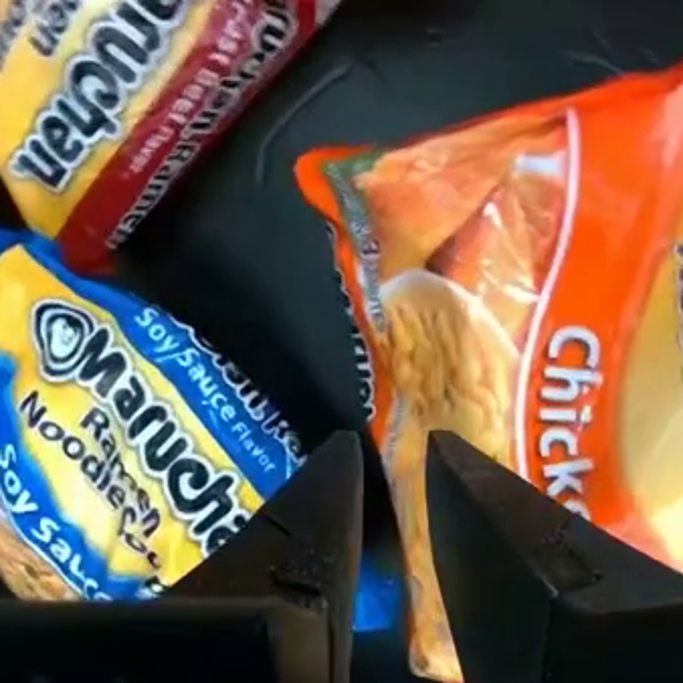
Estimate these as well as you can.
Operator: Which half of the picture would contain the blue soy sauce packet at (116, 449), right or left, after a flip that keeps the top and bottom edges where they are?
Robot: right
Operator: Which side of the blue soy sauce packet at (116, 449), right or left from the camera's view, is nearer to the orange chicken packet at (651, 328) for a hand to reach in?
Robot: right
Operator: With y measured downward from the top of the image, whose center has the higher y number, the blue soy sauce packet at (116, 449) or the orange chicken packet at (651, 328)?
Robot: the blue soy sauce packet
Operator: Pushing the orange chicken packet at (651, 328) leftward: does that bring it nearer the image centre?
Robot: yes
